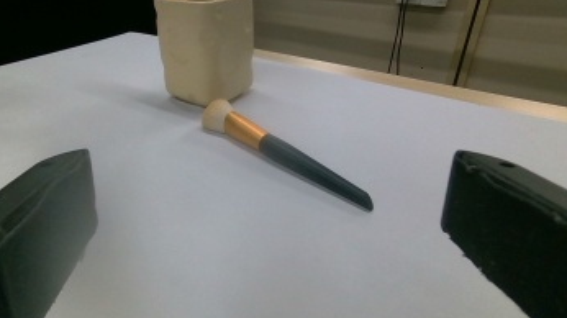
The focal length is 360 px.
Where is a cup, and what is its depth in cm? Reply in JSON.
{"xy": [204, 22], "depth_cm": 32.5}
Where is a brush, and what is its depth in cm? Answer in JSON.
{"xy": [222, 120], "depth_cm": 31.8}
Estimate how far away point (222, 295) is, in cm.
18.1
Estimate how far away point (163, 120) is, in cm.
35.7
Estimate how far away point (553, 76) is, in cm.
116.2
